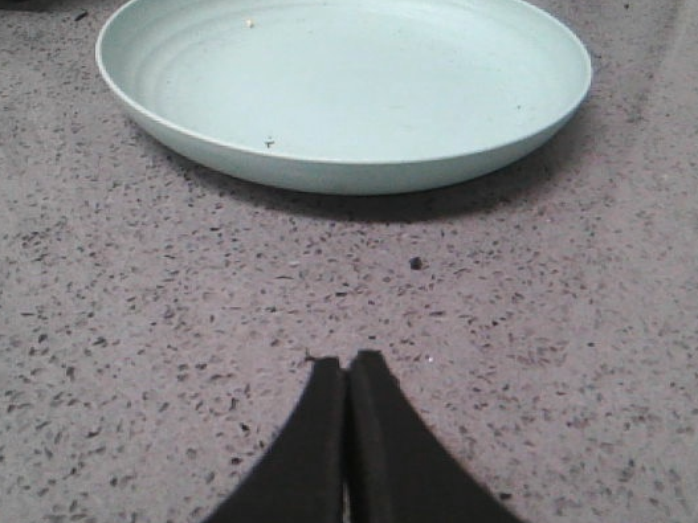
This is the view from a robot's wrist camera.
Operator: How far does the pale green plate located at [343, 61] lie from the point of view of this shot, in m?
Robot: 0.306
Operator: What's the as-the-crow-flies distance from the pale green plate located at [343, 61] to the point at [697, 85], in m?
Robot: 0.172
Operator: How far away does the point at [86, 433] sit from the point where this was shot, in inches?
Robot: 6.1
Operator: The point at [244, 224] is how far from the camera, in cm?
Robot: 21.5
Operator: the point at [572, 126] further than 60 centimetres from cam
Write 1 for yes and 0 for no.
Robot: 0
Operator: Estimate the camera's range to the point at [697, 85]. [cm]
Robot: 31.2
